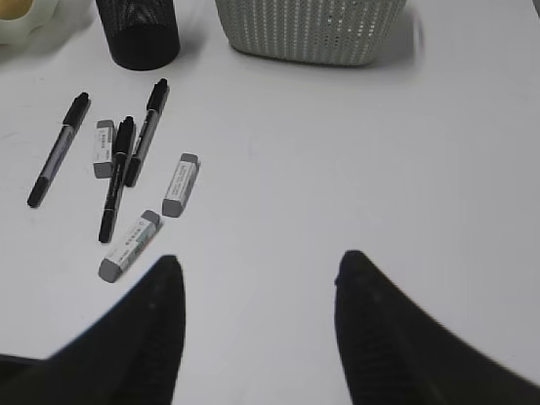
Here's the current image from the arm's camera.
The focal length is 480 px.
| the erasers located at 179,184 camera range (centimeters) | 39.7 |
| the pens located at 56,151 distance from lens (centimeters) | 42.3 |
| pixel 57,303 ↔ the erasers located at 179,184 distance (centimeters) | 12.7 |
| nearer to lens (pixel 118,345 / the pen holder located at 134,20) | pixel 118,345 |
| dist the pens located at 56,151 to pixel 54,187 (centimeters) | 3.7 |
